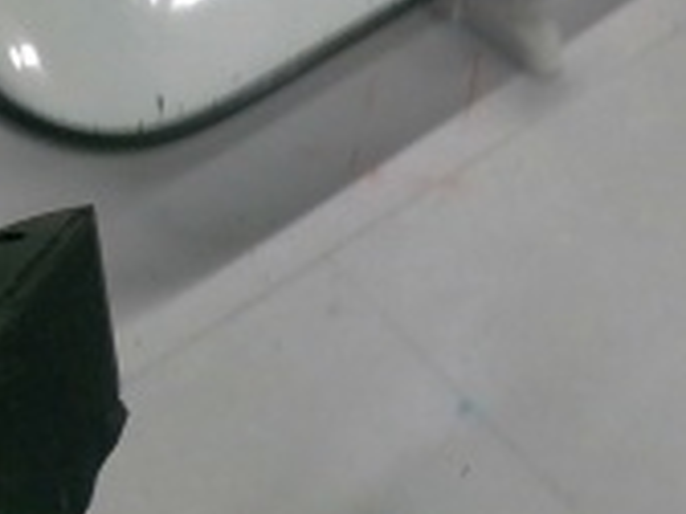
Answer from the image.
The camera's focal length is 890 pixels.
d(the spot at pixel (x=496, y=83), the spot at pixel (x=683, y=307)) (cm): 7.0
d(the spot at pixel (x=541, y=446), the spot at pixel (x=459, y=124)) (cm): 7.9
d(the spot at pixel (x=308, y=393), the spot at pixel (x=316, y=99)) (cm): 7.5
